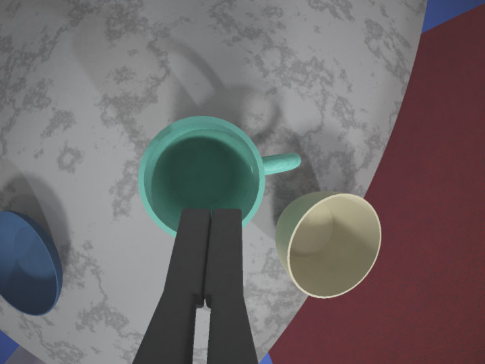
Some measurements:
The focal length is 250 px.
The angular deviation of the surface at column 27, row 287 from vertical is 40 deg.
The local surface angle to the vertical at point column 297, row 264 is 19 deg.
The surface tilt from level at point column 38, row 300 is 60 deg.
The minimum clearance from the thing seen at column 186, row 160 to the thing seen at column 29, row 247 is 12.4 cm.
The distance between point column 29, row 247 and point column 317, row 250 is 31.5 cm.
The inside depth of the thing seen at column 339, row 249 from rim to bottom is 6.3 cm.
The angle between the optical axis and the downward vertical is 10 deg.
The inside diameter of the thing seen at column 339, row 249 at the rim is 8.2 cm.
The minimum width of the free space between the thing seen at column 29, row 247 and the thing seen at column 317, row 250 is 19.8 cm.
